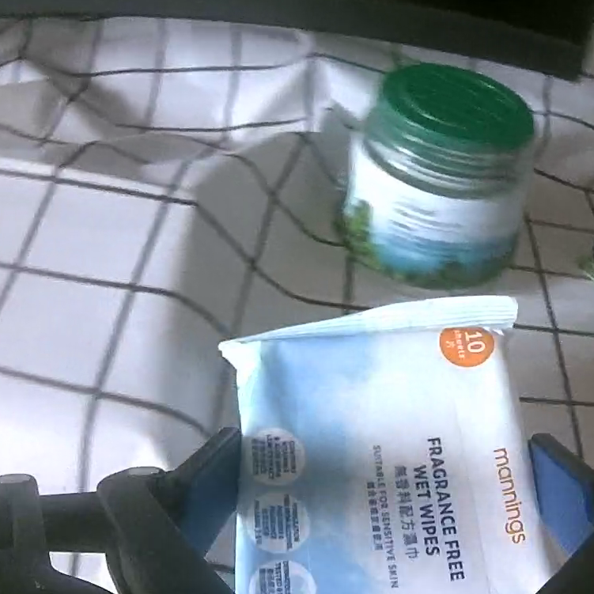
For the green lid at pixel 454,107 to be centred across the width of the image, it must move to the left.
For the green lid at pixel 454,107 to end up where the green-lidded jar at pixel 441,154 is, the camera-frame move is 0.6 centimeters left, 2.2 centimeters down and 1.1 centimeters back.
